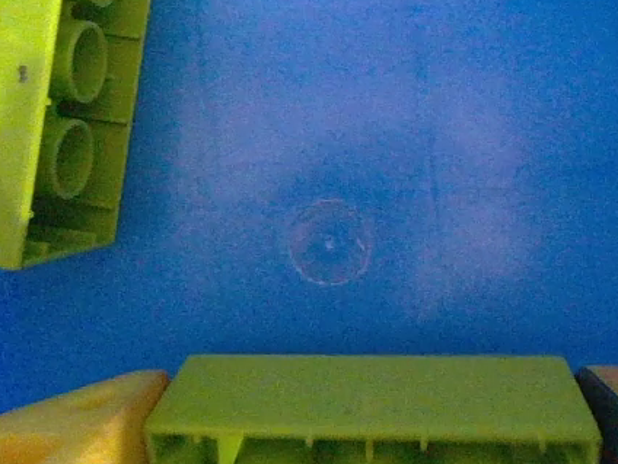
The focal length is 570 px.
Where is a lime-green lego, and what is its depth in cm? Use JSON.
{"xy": [266, 444], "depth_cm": 8.4}
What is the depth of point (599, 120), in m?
0.12
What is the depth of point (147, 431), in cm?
8.1
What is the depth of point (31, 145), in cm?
8.2
